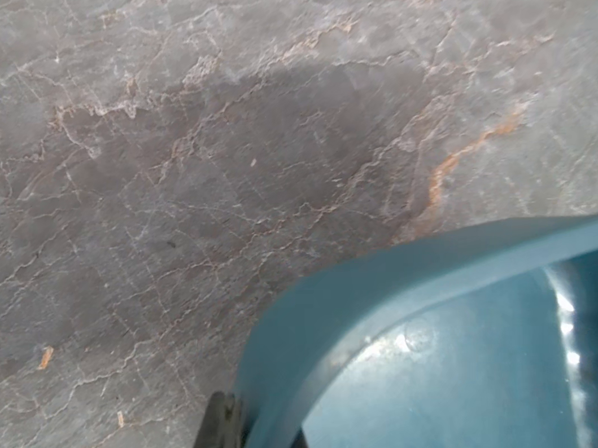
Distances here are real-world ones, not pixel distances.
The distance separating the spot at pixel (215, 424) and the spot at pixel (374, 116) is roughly 173 millimetres.
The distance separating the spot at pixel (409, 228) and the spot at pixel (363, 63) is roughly 90 millimetres.
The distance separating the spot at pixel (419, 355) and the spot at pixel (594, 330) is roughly 68 millimetres.
